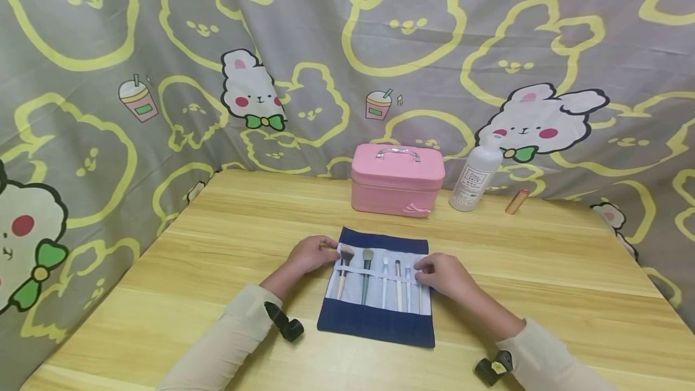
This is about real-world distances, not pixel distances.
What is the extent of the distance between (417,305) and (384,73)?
0.475 metres

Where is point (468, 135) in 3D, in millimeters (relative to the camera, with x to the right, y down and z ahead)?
(269, -150, 560)

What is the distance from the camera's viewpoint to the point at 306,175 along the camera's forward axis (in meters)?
0.720

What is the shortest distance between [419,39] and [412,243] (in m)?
0.427

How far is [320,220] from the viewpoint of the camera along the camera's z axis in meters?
0.602

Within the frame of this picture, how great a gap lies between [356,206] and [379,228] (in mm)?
87

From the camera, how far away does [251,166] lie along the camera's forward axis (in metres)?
0.730

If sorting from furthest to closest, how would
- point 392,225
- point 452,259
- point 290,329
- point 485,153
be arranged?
point 392,225 > point 485,153 > point 452,259 > point 290,329

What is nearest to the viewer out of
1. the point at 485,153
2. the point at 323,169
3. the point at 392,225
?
the point at 485,153

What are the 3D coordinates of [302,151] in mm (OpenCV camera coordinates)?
(-114, -128, 646)

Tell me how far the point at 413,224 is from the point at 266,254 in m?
0.334

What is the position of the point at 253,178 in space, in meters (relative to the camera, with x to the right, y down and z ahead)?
(-0.267, -0.058, 0.716)

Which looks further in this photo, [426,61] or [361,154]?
[361,154]

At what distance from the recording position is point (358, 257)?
509 mm

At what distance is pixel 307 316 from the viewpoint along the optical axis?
427 millimetres

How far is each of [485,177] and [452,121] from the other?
15.1 centimetres

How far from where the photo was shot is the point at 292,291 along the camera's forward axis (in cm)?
46.7

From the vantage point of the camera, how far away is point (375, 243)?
54.1 centimetres

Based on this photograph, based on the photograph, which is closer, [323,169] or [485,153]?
[485,153]

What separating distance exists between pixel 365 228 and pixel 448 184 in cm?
26.6

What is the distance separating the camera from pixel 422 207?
569 millimetres

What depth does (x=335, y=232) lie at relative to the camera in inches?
22.42

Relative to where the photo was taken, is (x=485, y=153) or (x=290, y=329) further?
(x=485, y=153)
